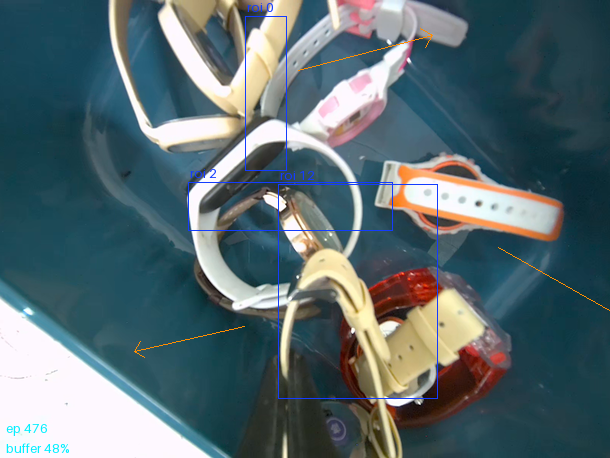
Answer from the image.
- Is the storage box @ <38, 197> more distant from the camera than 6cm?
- Yes.
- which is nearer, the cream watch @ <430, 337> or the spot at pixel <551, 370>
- The cream watch @ <430, 337>.
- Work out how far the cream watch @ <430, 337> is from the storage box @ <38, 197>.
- About 15.4cm.
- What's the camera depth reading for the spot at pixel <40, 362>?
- About 15.2cm.
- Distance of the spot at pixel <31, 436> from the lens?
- About 16.5cm.
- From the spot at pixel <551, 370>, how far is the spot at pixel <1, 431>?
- About 32.7cm.
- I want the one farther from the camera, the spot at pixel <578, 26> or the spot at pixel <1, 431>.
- The spot at pixel <1, 431>.
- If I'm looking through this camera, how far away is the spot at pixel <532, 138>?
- About 11.1cm.
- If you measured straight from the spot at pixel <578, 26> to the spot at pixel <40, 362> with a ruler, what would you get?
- About 28.6cm.
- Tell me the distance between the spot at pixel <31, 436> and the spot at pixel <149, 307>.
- About 17.7cm.
